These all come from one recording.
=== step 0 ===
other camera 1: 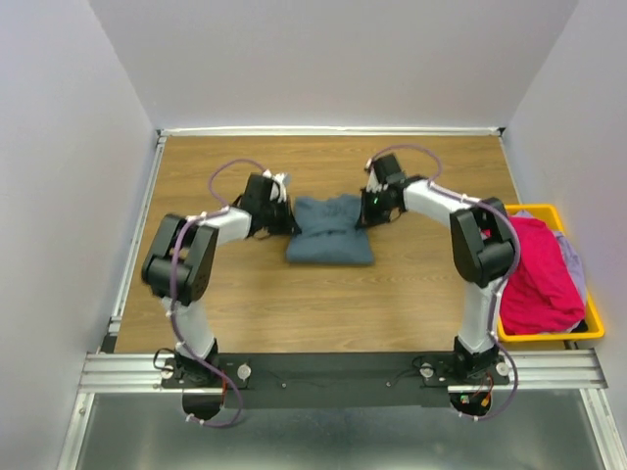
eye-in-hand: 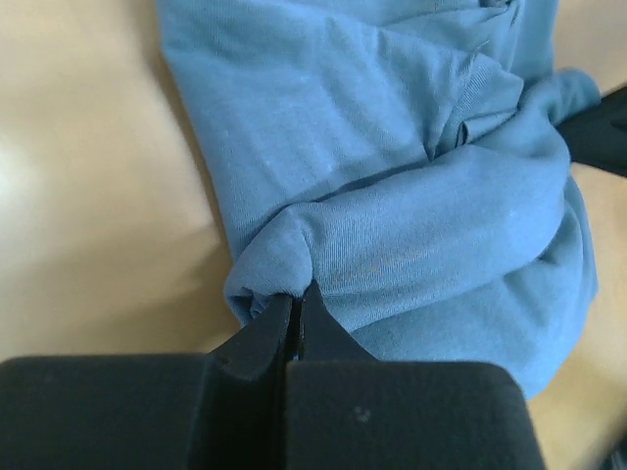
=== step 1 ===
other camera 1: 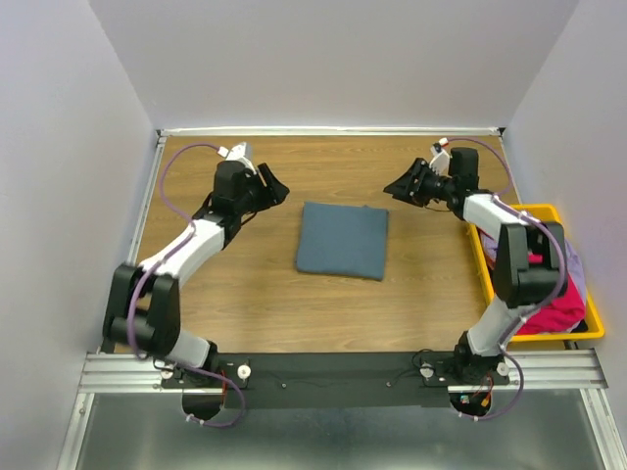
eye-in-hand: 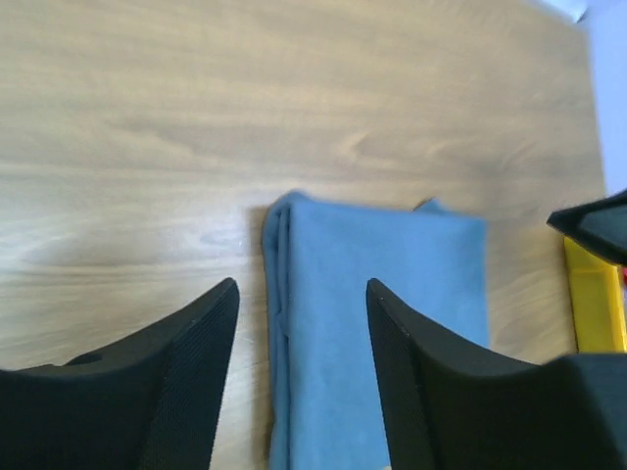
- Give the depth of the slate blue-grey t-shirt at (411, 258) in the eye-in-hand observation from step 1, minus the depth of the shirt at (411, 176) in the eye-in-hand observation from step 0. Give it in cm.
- 21.0 centimetres
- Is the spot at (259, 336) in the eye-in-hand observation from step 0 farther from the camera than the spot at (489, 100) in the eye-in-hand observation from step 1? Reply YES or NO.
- NO
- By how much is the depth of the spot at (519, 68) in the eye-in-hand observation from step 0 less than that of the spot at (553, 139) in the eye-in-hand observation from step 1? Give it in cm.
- 35.5 centimetres
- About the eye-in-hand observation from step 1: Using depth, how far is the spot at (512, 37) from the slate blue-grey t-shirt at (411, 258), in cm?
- 37.6 centimetres
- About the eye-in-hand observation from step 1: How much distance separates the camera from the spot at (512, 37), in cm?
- 51.9 centimetres
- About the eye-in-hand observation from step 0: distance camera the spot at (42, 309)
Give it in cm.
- 11.6 centimetres
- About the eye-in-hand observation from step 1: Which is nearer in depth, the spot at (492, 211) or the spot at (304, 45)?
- the spot at (304, 45)
